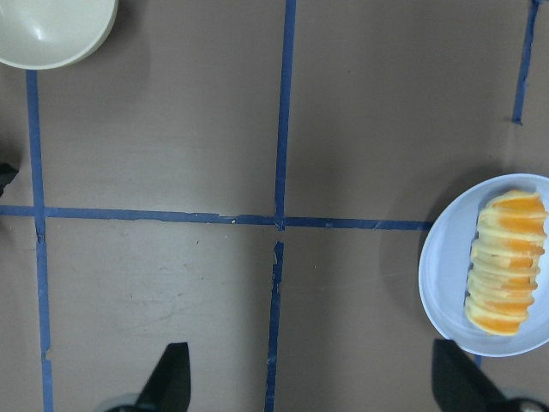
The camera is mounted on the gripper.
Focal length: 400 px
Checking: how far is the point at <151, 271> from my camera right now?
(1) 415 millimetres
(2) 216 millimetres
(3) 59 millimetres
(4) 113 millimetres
(1) 415 millimetres
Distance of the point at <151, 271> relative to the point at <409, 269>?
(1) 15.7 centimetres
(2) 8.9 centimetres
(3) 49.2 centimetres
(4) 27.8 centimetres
(4) 27.8 centimetres
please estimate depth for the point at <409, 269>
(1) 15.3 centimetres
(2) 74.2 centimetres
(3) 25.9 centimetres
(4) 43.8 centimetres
(4) 43.8 centimetres
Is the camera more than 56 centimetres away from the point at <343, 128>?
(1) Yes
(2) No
(2) No
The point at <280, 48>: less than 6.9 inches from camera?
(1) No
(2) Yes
(1) No
